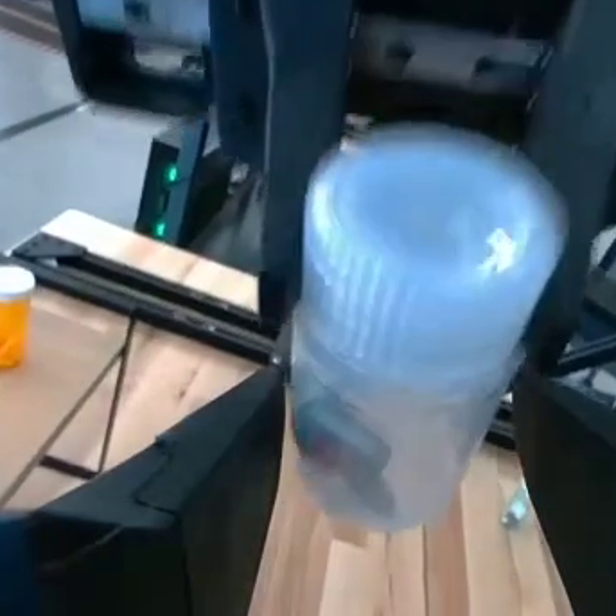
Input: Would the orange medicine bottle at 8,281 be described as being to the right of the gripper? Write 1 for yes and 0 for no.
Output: 0
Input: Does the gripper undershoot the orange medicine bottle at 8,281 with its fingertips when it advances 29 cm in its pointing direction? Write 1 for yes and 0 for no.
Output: 0
